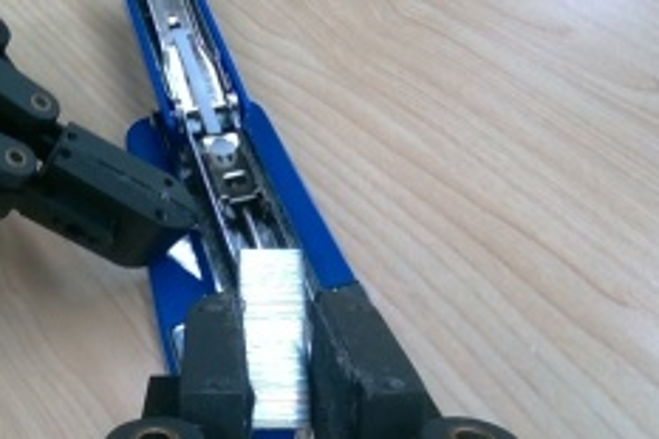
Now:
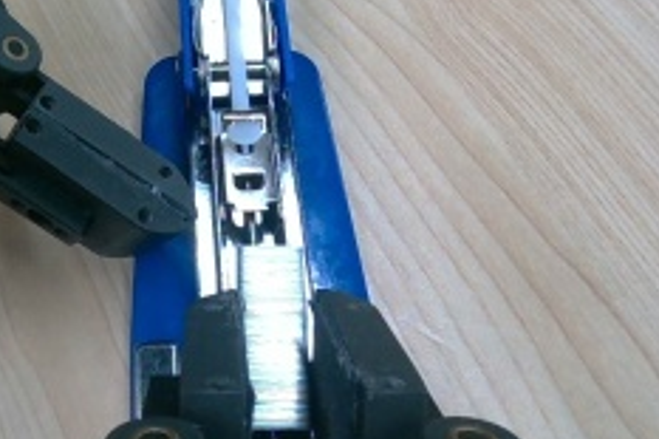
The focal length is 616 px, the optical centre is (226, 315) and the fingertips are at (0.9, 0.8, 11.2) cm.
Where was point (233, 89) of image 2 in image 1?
[205, 122]
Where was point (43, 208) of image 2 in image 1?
[79, 220]
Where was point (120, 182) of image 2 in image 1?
[136, 191]
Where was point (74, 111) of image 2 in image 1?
[92, 143]
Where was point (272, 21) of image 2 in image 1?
[223, 70]
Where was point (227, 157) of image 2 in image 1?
[213, 169]
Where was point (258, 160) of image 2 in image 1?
[239, 165]
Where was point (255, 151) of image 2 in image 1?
[234, 159]
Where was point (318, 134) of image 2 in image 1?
[277, 155]
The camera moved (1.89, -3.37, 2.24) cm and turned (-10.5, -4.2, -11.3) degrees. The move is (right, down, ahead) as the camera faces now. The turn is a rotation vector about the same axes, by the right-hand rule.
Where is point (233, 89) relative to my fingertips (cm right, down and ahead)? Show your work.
Same point in image 1: (205, 122)
Lens distortion: small
Without the rotation = (205, 122) rotated by (10.5, 4.2, 11.3) degrees = (303, -7)
Parallax in y = -7 − 89 = -96 px
Pixels from centre = -7 − 315 = -322 px
Depth = (focal length × move down − pixels from centre × move ahead) / parallax = (616 × (-3.37) − (-322) × 2.24) / (-96) = (-2075.92 − (-721.28)) / (-96) = -1354.64 / (-96) = 14.1 cm
Right of the camera = (x − centre x) × depth / focal length = (233 − 226) × 14.1 / 616 = 0.2 cm
Down from the camera = (y − centre y) × depth / focal length = (89 − 315) × 14.1 / 616 = -5.2 cm
Offset = (right, down, depth) − fingertips = (0.2, -5.2, 14.1) − (0.9, 0.8, 11.2) = (-0.7, -6.0, 2.9) cm
Would the fingertips close on that exact spot? no
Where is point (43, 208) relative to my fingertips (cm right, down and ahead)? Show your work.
Same point in image 1: (79, 220)
Lens distortion: small
Without the rotation = (79, 220) rotated by (10.5, 4.2, 11.3) degrees = (153, 78)
Parallax in y = 78 − 208 = -130 px
Pixels from centre = 78 − 315 = -237 px
Depth = (focal length × move down − pixels from centre × move ahead) / parallax = (616 × (-3.37) − (-237) × 2.24) / (-130) = (-2075.92 − (-530.88)) / (-130) = -1545.04 / (-130) = 11.9 cm
Right of the camera = (x − centre x) × depth / focal length = (43 − 226) × 11.9 / 616 = -3.5 cm
Down from the camera = (y − centre y) × depth / focal length = (208 − 315) × 11.9 / 616 = -2.1 cm
Offset = (right, down, depth) − fingertips = (-3.5, -2.1, 11.9) − (0.9, 0.8, 11.2) = (-4.4, -2.9, 0.7) cm
Would the fingertips close on that exact spot? no
